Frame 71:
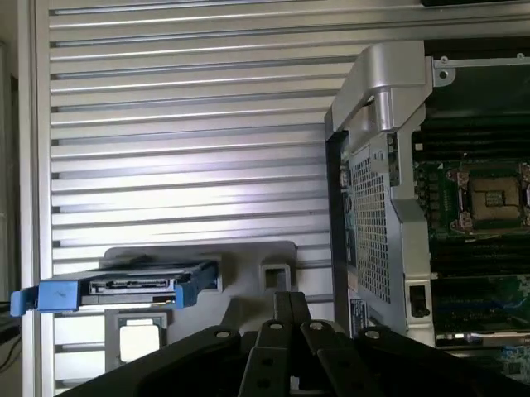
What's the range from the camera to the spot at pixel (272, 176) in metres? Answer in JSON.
{"estimate_m": 0.376}
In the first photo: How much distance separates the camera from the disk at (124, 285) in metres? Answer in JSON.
{"estimate_m": 0.219}
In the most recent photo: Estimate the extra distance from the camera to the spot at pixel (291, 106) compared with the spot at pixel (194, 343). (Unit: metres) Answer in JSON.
{"estimate_m": 0.284}
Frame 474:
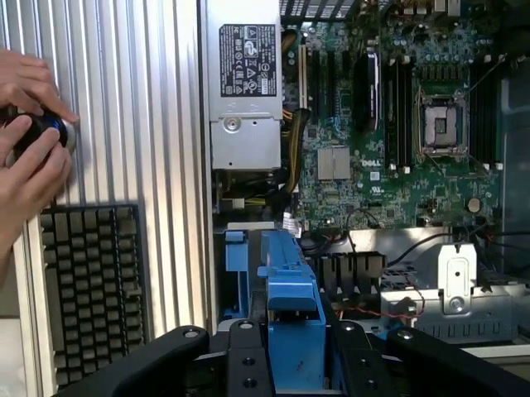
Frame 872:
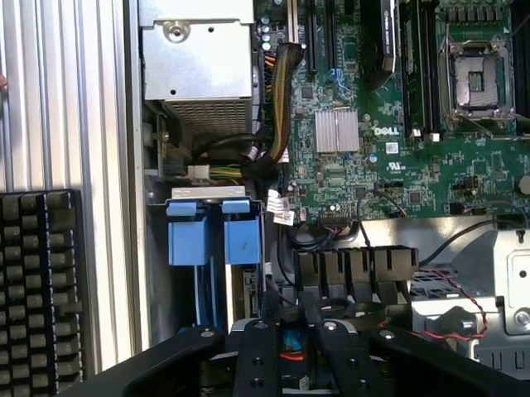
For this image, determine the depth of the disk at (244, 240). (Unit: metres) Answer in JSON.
{"estimate_m": 0.199}
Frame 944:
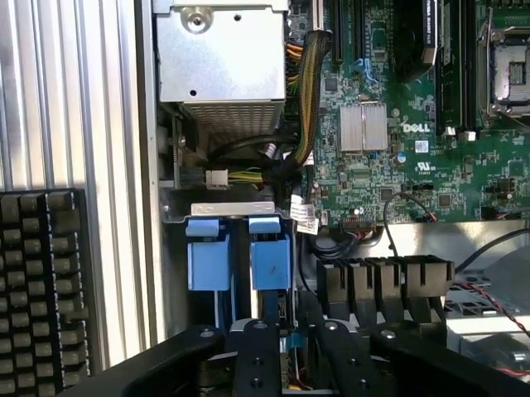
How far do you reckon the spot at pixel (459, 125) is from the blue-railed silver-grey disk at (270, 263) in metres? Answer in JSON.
{"estimate_m": 0.230}
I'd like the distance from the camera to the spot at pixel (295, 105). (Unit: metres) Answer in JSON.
{"estimate_m": 0.302}
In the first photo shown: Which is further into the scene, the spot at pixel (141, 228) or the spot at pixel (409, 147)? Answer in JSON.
{"estimate": "spot at pixel (141, 228)"}
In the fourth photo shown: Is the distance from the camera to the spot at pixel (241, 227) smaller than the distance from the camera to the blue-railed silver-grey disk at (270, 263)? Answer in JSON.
{"estimate": false}
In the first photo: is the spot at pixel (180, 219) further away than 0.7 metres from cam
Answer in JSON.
{"estimate": false}
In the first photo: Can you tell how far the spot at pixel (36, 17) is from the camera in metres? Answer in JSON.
{"estimate_m": 0.393}
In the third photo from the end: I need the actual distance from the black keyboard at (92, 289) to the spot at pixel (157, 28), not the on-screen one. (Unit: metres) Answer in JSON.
{"estimate_m": 0.368}
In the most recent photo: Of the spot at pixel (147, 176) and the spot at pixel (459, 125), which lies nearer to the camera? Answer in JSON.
{"estimate": "spot at pixel (147, 176)"}
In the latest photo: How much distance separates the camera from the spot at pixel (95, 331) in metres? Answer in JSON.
{"estimate_m": 0.325}
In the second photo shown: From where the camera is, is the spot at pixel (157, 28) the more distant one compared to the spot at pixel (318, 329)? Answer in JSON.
{"estimate": true}
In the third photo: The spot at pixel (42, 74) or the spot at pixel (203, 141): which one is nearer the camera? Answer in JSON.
{"estimate": "spot at pixel (203, 141)"}
